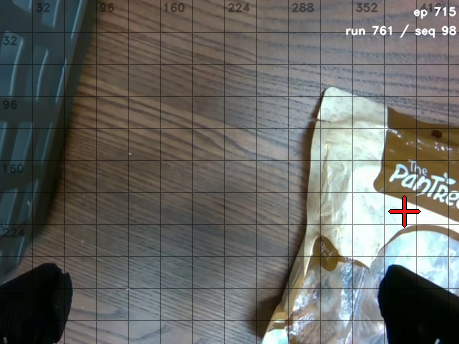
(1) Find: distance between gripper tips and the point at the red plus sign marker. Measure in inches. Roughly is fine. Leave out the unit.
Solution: 6
